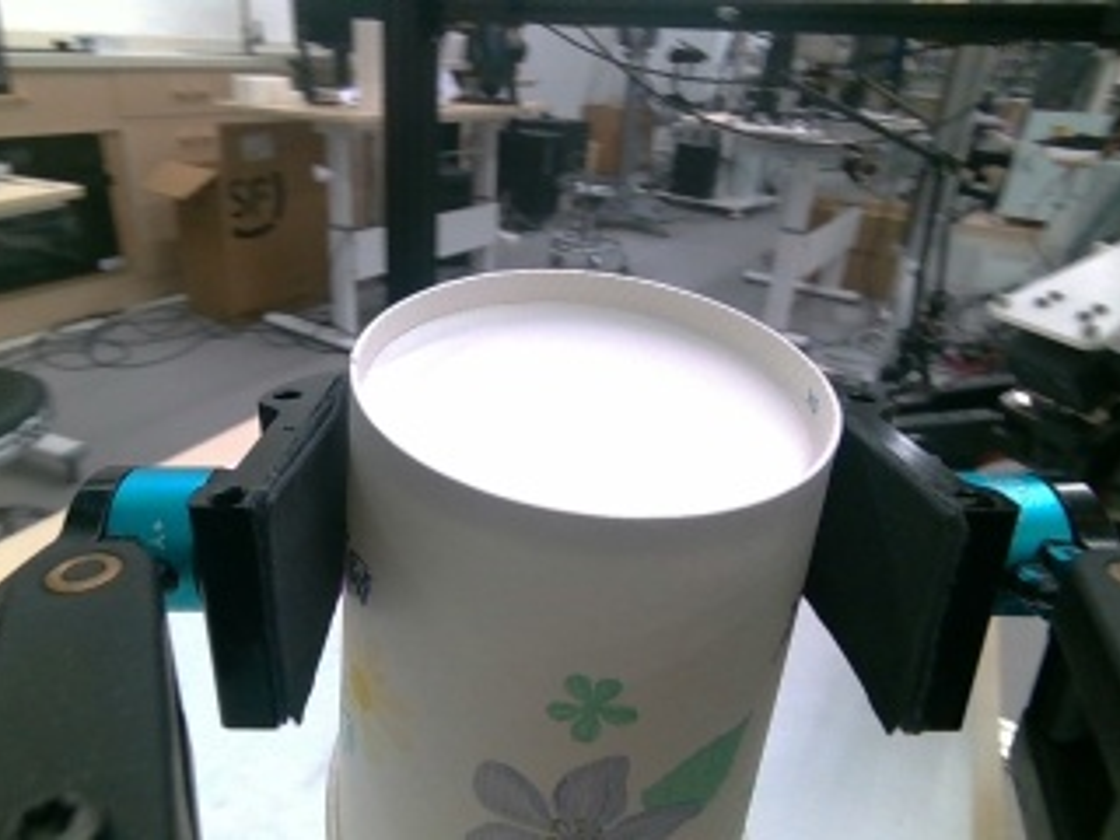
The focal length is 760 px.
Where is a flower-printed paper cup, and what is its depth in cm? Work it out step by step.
Location: (596, 428)
Edges: (353, 549), (803, 572)
Apparent span = √((803 - 353)² + (572 - 549)²) = 451 px
True span ≈ 5.1 cm
Depth = focal length · true span / apparent span = 760 · 5.1 / 451 = 8.6 cm
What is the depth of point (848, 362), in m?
2.489
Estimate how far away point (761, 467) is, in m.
0.083
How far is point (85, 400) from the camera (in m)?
2.088
